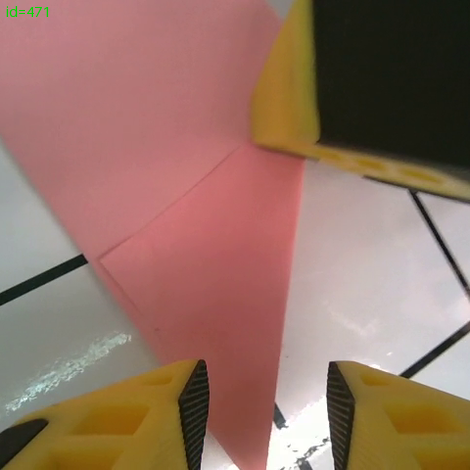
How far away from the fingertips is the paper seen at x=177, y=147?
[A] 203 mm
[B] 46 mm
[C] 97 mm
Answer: [C] 97 mm
